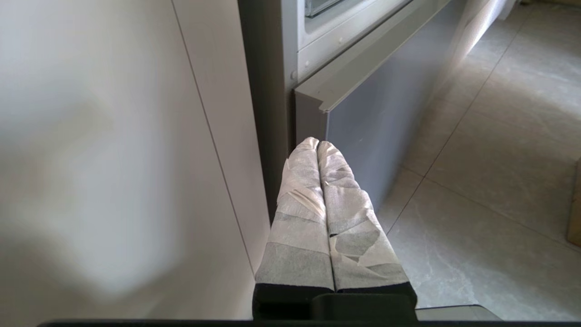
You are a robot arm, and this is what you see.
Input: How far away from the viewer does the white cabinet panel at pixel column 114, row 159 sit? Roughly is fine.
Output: 217mm.
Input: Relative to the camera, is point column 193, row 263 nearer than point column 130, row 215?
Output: No.
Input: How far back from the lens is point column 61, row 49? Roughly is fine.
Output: 160mm.
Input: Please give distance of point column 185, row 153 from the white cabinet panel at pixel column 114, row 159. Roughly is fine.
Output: 69mm.
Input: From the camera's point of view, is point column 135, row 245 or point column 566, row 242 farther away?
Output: Point column 566, row 242.
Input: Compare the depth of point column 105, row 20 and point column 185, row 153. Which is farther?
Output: Point column 185, row 153.
